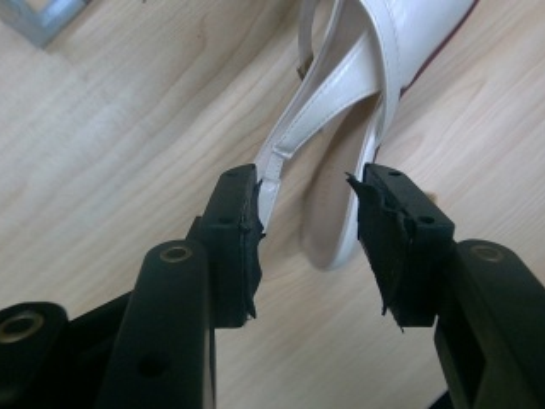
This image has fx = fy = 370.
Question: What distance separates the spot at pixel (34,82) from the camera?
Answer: 0.202 m

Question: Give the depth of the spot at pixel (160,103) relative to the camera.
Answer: 0.208 m

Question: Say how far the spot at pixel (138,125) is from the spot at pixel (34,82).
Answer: 0.058 m

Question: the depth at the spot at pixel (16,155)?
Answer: 0.204 m

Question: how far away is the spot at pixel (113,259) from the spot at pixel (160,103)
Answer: 0.092 m

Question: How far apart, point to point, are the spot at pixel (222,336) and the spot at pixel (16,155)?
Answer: 0.153 m

